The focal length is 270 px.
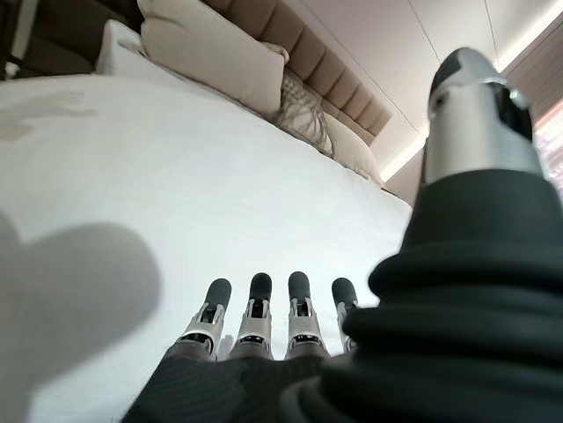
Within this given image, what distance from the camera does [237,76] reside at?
3.301 feet

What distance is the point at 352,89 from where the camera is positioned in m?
1.641

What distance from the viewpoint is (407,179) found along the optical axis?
264.1 centimetres

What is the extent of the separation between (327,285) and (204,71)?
0.875 meters

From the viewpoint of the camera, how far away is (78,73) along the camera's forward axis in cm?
81.4

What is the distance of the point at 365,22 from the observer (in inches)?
58.35

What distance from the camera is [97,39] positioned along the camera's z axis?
886 millimetres

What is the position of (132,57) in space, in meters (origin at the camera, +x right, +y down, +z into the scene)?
(-0.421, -0.455, 0.757)

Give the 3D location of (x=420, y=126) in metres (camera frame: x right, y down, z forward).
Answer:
(1.174, -0.783, 2.295)

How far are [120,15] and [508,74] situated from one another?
7.576 feet

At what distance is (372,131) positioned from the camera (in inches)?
77.25

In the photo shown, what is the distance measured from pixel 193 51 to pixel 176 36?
0.063 m

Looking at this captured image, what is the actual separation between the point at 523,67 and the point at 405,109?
0.745 meters

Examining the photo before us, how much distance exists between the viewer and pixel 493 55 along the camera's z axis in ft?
6.036

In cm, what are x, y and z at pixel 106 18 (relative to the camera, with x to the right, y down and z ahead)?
(-57.6, -66.0, 87.9)

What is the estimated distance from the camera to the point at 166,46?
2.759 ft

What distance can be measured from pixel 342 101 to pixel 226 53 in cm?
90.9
